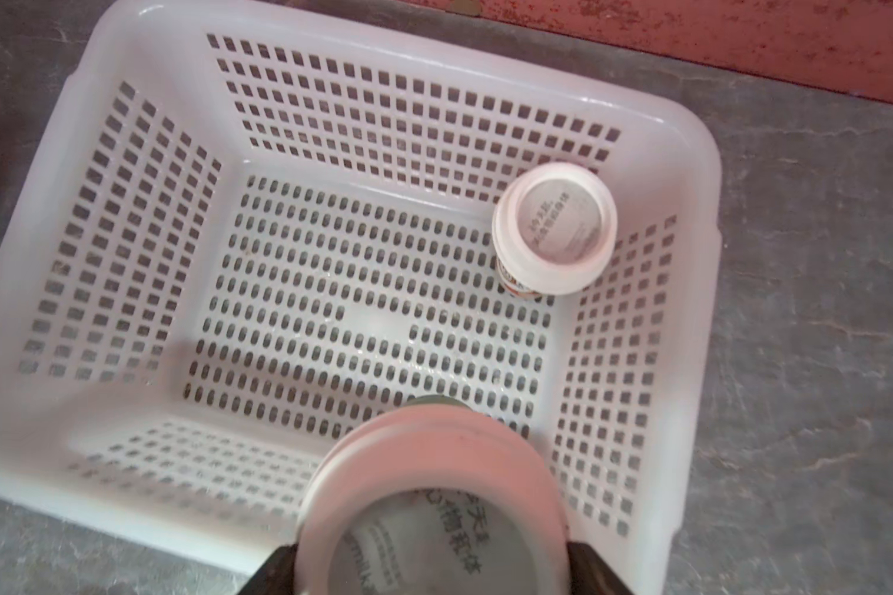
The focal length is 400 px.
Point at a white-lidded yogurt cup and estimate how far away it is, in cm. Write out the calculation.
Location: (555, 212)
Opposite edges: (492, 236), (616, 222)
Span in pixels = √((616 − 492)² + (236 − 222)²) = 125 px
Actual span ≈ 6.9 cm
Depth = focal length × actual span / span in pixels = 400 × 6.9 / 125 = 22.1 cm
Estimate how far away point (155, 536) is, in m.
0.185
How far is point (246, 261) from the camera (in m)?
0.304
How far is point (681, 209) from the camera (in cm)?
21.4
